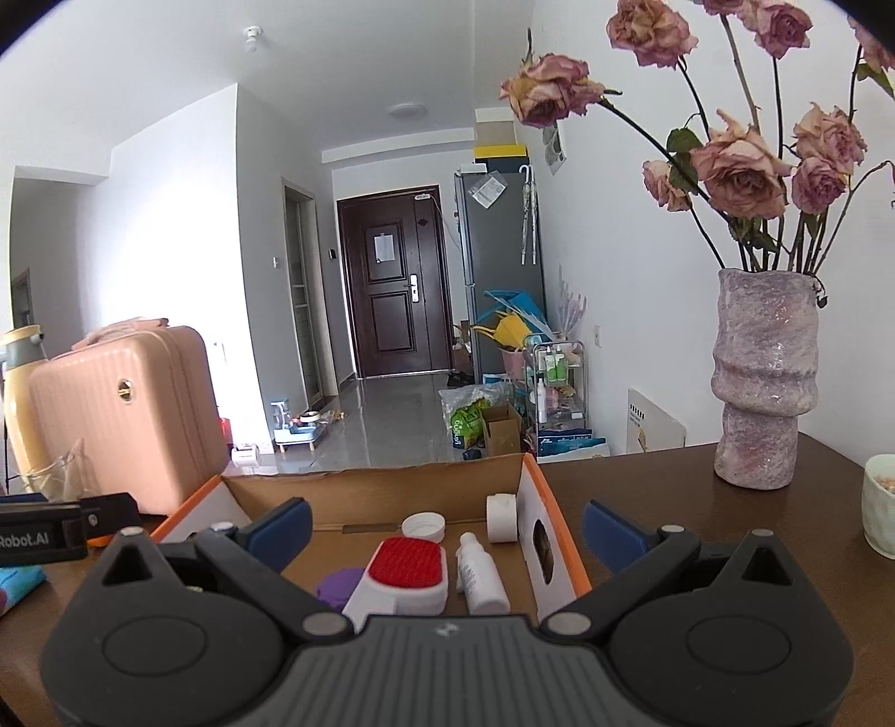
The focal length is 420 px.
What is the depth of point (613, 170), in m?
1.21
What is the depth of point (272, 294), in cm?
288.8
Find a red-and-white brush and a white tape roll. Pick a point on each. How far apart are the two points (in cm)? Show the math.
Red-and-white brush: pixel (406, 571), depth ≈ 25.1 cm
White tape roll: pixel (502, 518), depth ≈ 34.7 cm
Difference across the image ≈ 7.4 cm
Depth difference = 34.7 - 25.1 = 9.6 cm
Straight-line distance = sqrt(difference across the image^2 + depth difference^2) = sqrt(7.4^2 + 9.6^2) = 12.1 cm
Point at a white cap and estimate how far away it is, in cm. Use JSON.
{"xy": [424, 527], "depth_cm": 38.0}
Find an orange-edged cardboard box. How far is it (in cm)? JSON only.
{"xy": [551, 523], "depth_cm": 28.2}
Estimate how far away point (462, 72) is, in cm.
245.7
